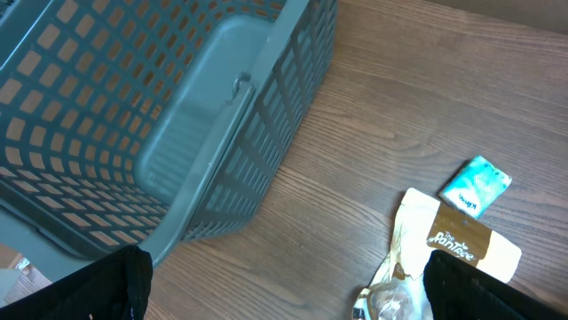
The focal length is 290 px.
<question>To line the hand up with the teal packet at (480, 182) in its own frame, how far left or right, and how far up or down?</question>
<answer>right 25.8 cm; down 12.0 cm</answer>
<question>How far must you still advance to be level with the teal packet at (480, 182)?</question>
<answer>25.6 cm</answer>
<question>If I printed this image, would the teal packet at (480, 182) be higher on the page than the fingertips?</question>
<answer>yes</answer>
